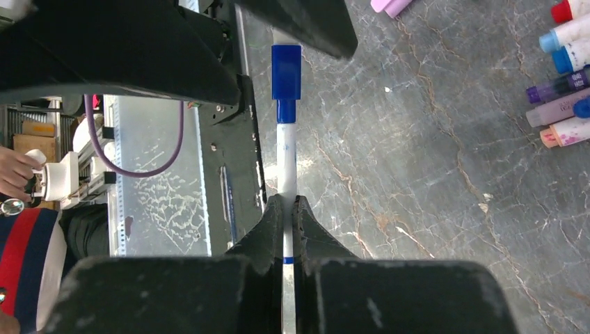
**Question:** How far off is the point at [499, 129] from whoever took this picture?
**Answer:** I'd estimate 18.7 centimetres.

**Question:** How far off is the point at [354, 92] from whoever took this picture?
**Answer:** I'd estimate 26.1 centimetres.

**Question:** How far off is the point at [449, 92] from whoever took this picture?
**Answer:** I'd estimate 20.8 centimetres.

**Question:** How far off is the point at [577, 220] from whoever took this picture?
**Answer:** I'd estimate 16.2 centimetres.

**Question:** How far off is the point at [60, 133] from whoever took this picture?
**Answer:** I'd estimate 305.5 centimetres.

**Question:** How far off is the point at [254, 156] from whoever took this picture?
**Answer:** I'd estimate 35.2 centimetres.

